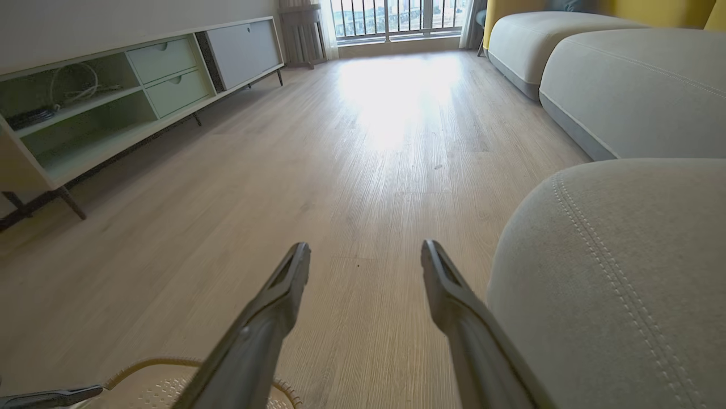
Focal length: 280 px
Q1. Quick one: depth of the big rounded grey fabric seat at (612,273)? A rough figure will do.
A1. Close to 21 centimetres.

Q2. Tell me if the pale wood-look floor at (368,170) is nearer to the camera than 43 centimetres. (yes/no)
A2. no

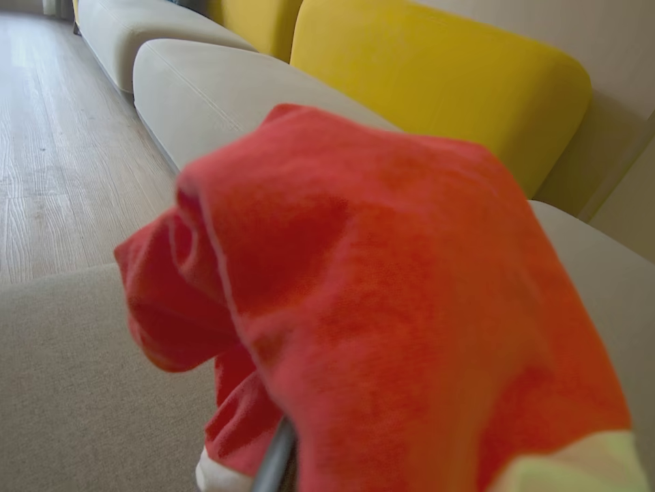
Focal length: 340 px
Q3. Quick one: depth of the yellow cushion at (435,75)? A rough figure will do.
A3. Close to 89 centimetres.

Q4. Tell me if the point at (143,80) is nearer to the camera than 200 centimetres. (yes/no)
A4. yes

